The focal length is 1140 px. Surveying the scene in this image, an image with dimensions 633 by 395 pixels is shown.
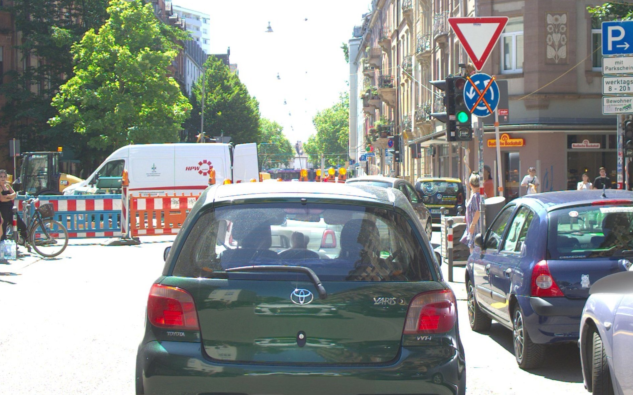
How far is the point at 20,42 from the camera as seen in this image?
52.2 meters

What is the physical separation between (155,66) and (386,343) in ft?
136

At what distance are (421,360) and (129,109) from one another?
1614 inches

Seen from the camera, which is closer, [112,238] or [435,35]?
[112,238]

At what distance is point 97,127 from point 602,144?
2023 centimetres

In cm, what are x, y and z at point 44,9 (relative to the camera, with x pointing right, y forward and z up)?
(-1222, 5112, 839)

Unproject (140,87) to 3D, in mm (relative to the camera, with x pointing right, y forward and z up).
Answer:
(-7387, 47857, 4577)

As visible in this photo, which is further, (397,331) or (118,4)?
(118,4)

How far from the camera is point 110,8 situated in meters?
51.1

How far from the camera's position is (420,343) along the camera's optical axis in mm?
5363

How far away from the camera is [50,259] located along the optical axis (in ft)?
69.4

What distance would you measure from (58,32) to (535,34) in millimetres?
23198

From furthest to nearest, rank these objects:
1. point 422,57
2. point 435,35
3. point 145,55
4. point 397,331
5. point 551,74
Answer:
point 422,57 → point 435,35 → point 145,55 → point 551,74 → point 397,331

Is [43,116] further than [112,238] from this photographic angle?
Yes

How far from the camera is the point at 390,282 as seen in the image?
17.6 ft

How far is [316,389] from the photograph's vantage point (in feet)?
17.2

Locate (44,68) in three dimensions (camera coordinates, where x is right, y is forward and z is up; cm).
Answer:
(-1249, 5227, 588)

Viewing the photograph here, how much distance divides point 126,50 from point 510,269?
37.2 m

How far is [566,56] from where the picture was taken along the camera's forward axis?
3982cm

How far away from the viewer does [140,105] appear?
45.4m

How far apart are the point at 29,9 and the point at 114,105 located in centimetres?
917

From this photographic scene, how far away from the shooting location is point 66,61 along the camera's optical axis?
53.9 meters

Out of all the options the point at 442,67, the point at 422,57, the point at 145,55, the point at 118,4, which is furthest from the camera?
the point at 422,57
